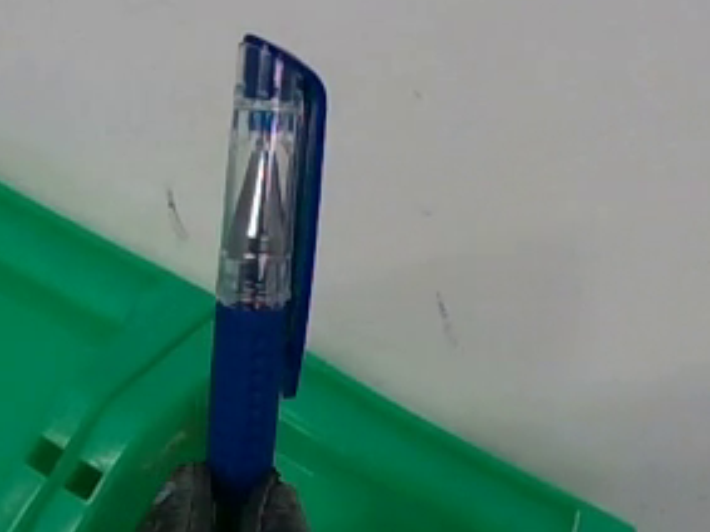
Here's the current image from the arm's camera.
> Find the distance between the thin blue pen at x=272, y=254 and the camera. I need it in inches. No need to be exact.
About 5 in.
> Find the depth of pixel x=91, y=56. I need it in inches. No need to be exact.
About 12 in.
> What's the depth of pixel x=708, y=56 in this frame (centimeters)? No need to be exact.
About 31 cm.
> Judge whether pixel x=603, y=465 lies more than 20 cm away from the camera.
Yes.
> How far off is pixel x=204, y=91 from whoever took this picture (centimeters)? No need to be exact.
About 31 cm.
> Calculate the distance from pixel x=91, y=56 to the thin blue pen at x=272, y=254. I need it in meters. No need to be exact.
About 0.20 m.
